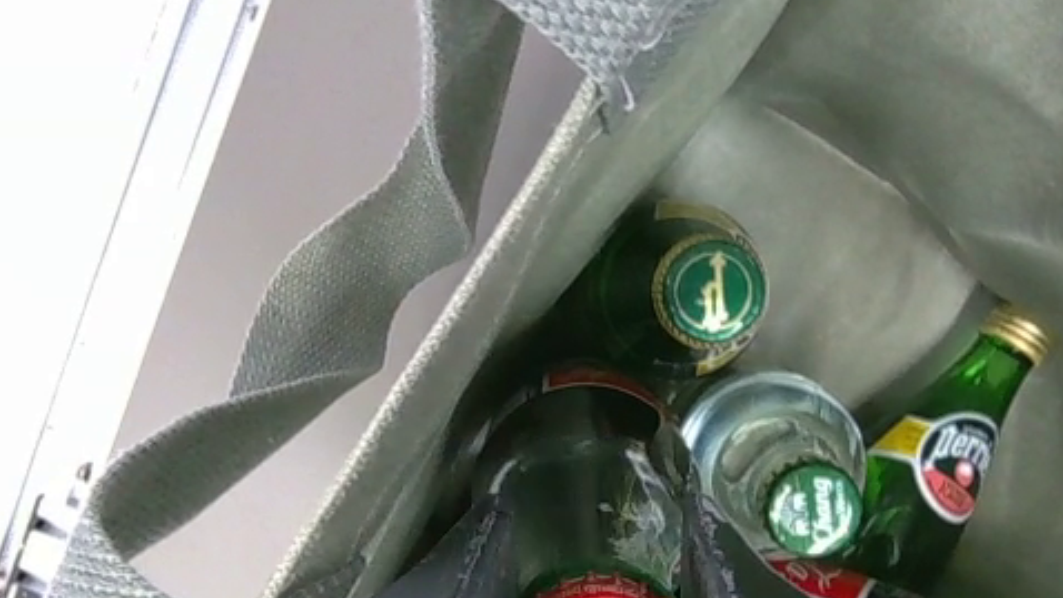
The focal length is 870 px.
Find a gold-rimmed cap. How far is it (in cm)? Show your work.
Pixel: (1015, 327)
Opposite edges: (991, 315), (1046, 349)
Apparent size = sqrt((1046 - 991)**2 + (349 - 315)**2) = 65 px
Physical size ~ 2.5 cm
Distance from the camera = focal length * physical size / apparent size = 870 * 2.5 / 65 = 33.5 cm
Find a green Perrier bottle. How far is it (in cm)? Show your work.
Pixel: (926, 470)
Opposite edges: (897, 422), (990, 464)
Apparent size = sqrt((990 - 897)**2 + (464 - 422)**2) = 102 px
Physical size ~ 4.0 cm
Distance from the camera = focal length * physical size / apparent size = 870 * 4.0 / 102 = 34.1 cm
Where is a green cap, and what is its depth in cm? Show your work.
Pixel: (812, 503)
Opposite edges: (766, 510), (861, 510)
Apparent size = 861 - 766 = 95 px
Physical size ~ 2.6 cm
Distance from the camera = focal length * physical size / apparent size = 870 * 2.6 / 95 = 23.8 cm
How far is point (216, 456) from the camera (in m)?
0.142
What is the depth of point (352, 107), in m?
0.389
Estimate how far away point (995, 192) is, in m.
0.232
